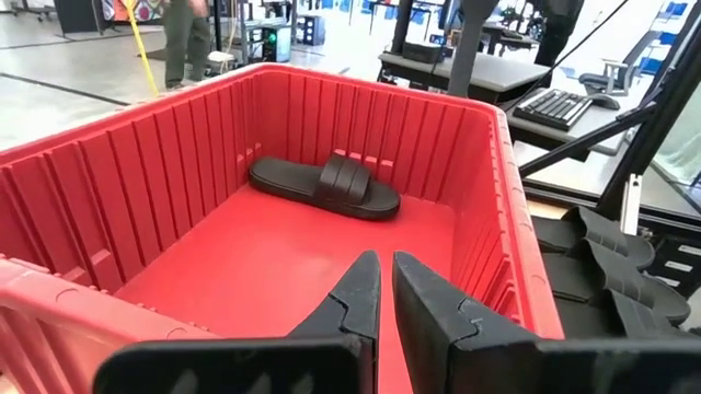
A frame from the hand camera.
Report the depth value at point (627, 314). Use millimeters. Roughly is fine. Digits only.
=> 424
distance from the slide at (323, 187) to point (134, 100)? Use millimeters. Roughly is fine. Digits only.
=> 3474
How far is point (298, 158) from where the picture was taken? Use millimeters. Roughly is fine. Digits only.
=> 709
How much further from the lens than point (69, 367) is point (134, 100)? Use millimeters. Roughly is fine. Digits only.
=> 3047
